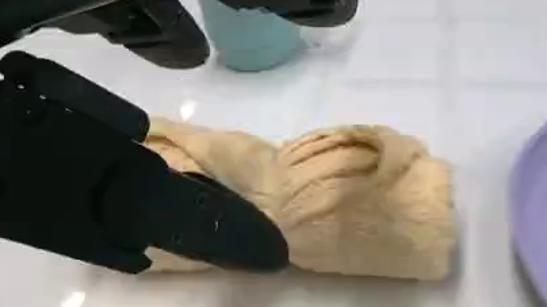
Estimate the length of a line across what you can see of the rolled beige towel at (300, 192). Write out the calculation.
True size ≈ 5.8 cm
Edge pixels: (296, 265), (304, 134)
Apparent size = √((304 - 296)² + (265 - 134)²) = 131 px
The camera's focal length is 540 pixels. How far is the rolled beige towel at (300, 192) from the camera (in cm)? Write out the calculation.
Depth = focal length × true size / apparent size = 540 × 5.8 / 131 = 23.9 cm
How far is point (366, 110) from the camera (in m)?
0.342
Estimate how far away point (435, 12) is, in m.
0.432
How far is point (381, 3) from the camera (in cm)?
46.3
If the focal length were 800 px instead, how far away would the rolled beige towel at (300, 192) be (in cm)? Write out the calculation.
Depth = focal length × true size / apparent size = 800 × 5.8 / 131 = 35.4 cm
